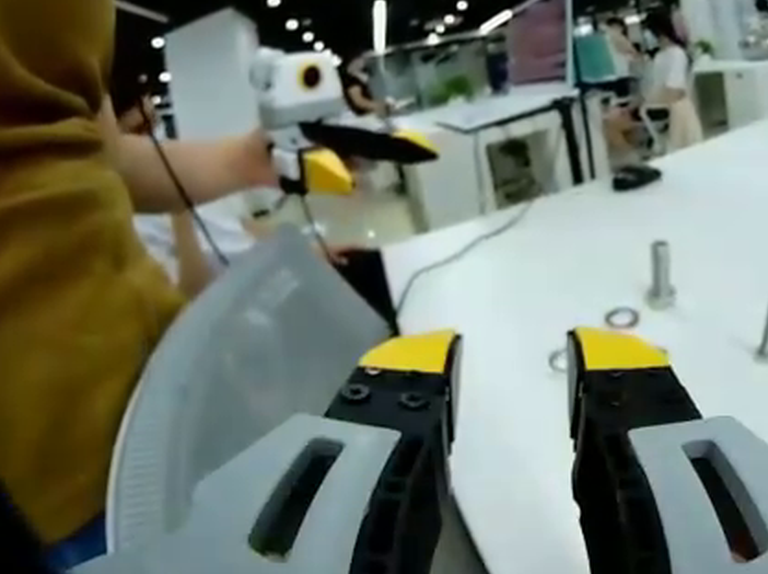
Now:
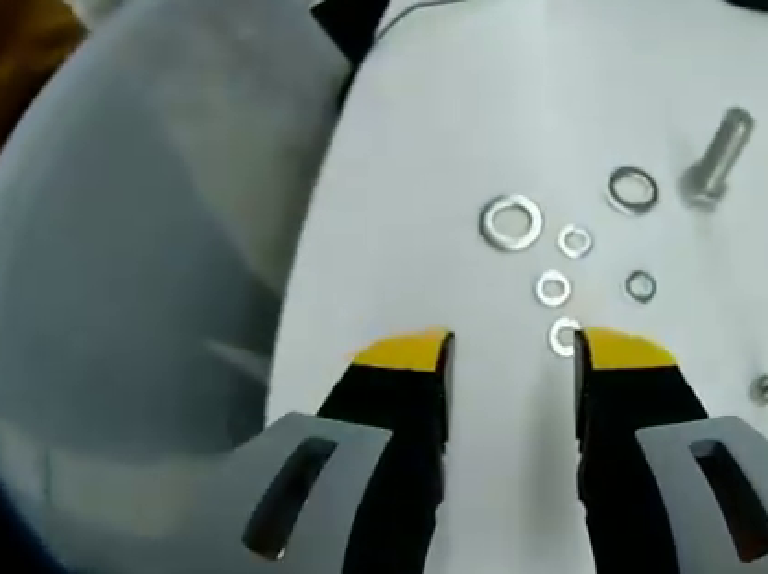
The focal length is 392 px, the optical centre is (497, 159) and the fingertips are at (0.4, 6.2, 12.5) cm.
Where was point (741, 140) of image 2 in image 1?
[666, 255]
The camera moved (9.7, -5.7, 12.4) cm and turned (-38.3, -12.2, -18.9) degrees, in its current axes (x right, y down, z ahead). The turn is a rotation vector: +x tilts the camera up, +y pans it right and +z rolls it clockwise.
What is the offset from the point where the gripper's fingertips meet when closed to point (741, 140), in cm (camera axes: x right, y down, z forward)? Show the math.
Match in image 1: (666, 255)
Lens distortion: too large to triangulate
Estimated depth ≈ 17.8 cm
Right of the camera ≈ 12.9 cm
Down from the camera ≈ -1.0 cm
From the fingertips = (right, down, depth) - fingertips = (12.9, -1.0, 17.8) - (0.4, 6.2, 12.5) = (12.5, -7.2, 5.3) cm
Between the fingers? no
